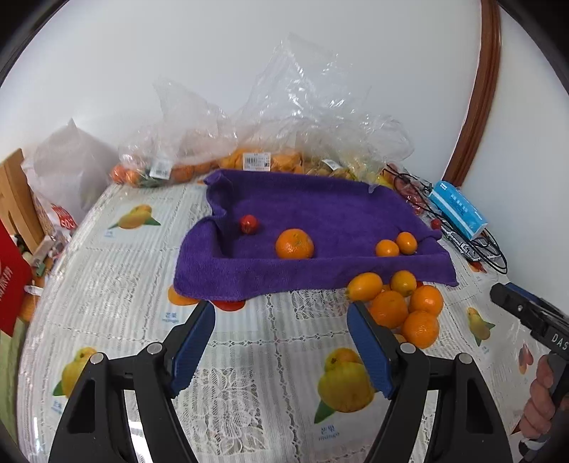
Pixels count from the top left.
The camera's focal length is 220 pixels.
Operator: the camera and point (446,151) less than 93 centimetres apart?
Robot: Yep
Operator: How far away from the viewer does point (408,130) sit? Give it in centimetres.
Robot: Somewhere near 48.7 centimetres.
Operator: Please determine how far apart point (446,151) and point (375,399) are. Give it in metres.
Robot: Close to 0.769 metres.
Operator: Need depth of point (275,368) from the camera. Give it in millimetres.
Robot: That's 166 millimetres.
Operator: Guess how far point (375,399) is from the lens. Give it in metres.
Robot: Roughly 0.145 metres from the viewpoint.
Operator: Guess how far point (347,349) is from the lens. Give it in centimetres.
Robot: The depth is 18.6 centimetres.
